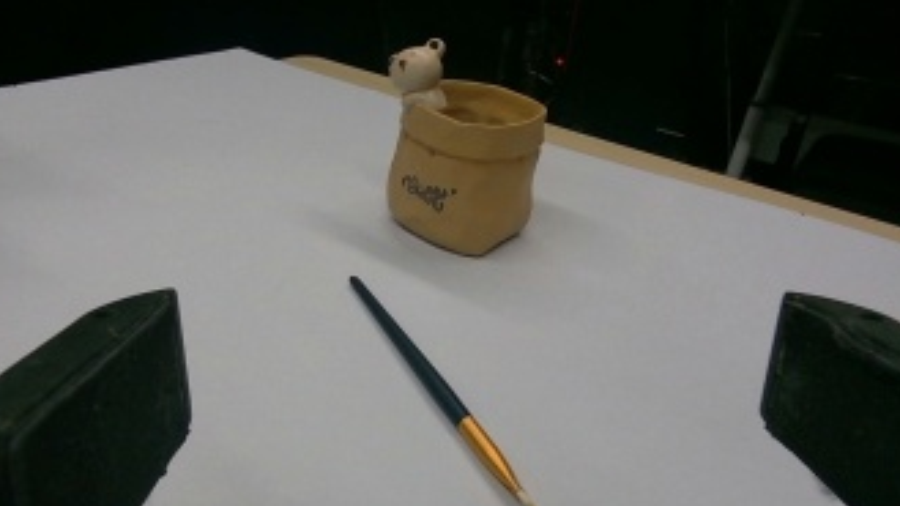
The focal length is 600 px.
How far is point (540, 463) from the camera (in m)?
0.217
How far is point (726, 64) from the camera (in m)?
1.770
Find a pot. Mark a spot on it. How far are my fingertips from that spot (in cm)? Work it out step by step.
Where the fingertips would meet: pixel (469, 307), depth ≈ 11.2 cm
Pot: pixel (460, 165), depth ≈ 30.4 cm
Forward = object depth − fingertip depth = 30.4 − 11.2 = 19.2 cm
Right of the fingertips ≈ 1.1 cm
Down from the fingertips ≈ -6.1 cm
Distance = √(forward² + right² + down²) = √(19.2² + 1.1² + (-6.1)²) = 20.2 cm
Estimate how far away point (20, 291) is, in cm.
28.7
